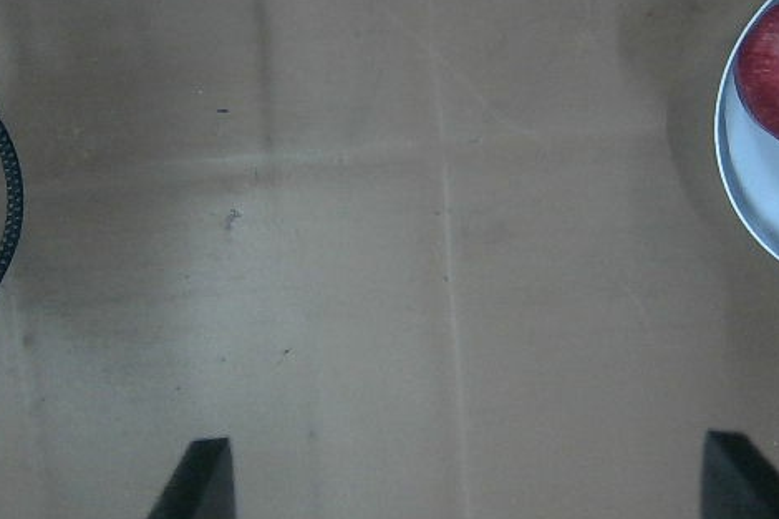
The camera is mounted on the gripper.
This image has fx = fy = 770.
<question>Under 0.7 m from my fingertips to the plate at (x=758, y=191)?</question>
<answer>Yep</answer>
